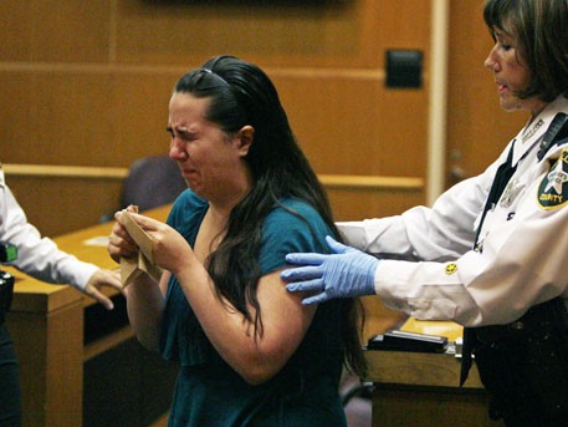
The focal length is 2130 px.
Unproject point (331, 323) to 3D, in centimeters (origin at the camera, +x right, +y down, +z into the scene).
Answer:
(9, 20, 399)

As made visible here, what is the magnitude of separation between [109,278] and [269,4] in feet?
23.5

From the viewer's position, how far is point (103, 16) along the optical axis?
44.3 feet

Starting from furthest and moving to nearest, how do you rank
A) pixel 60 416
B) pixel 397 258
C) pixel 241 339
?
pixel 60 416 → pixel 397 258 → pixel 241 339

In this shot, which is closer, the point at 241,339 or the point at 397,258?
the point at 241,339

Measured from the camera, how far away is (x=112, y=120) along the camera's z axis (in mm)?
13637

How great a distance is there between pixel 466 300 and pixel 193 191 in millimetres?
604

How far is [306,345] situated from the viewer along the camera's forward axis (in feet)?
12.7

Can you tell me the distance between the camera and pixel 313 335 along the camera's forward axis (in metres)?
3.91

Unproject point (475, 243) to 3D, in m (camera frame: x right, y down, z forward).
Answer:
(0.37, 0.06, 4.12)

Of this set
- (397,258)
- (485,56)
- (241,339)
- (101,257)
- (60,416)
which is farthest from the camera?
(485,56)

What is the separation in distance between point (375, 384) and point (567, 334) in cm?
158

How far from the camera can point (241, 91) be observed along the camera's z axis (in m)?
3.93

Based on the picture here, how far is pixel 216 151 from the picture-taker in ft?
12.8

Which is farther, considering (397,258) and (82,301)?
(82,301)

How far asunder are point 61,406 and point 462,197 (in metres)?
2.65

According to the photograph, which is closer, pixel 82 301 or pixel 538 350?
pixel 538 350

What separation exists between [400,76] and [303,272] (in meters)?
9.25

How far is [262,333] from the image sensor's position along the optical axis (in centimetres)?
367

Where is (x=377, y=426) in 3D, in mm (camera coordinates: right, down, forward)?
(231, 528, 5296)

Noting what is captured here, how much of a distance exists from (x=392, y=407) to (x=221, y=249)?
59.2 inches

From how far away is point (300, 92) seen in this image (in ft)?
43.2

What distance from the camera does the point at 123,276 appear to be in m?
3.94
